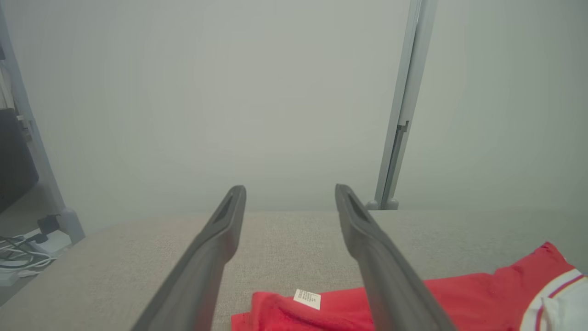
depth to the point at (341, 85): 0.613 metres.
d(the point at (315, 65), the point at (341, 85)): 0.088 metres.
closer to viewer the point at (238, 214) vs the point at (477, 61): The point at (238, 214).
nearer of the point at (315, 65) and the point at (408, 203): The point at (315, 65).
